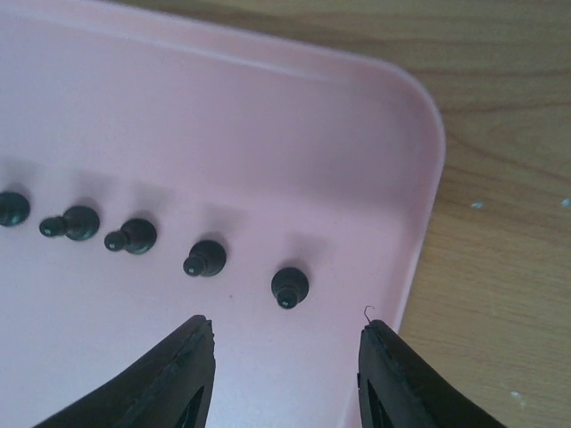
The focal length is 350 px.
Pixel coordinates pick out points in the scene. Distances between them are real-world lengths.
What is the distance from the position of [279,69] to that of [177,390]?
0.12 m

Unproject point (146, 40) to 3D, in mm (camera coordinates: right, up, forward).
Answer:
(-60, 74, 148)

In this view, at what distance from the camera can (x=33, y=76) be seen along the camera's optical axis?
0.501ft

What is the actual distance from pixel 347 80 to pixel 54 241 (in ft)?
0.48

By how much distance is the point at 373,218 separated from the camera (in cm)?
14.6

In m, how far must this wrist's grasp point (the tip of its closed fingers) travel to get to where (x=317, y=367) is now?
0.07

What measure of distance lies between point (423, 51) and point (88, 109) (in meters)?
0.14

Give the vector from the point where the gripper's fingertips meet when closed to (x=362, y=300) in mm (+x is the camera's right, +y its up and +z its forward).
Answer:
(31, -3, 53)

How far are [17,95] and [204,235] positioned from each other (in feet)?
0.34

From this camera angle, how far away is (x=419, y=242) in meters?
0.13

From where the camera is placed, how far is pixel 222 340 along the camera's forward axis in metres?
0.15

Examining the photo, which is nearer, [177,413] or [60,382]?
[177,413]

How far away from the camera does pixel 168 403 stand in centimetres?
6.6

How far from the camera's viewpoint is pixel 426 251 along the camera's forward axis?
0.15 m

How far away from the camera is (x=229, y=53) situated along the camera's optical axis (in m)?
0.15

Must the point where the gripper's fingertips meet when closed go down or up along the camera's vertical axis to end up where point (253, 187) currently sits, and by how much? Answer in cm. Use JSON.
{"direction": "up", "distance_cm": 4.5}

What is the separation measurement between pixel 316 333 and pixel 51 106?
153 mm

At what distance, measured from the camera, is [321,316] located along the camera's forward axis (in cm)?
15.0

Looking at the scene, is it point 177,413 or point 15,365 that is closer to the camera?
point 177,413

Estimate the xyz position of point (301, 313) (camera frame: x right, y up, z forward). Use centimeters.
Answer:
(0.6, -4.3, 15.0)

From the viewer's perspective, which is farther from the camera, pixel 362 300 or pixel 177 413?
pixel 362 300

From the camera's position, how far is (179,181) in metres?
0.15

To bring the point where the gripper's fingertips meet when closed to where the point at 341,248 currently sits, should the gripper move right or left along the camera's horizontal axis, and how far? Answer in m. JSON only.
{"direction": "right", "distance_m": 0.022}

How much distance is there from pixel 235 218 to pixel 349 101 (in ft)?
0.23

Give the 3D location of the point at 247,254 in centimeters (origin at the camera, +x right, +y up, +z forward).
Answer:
(-1.6, -1.8, 15.0)
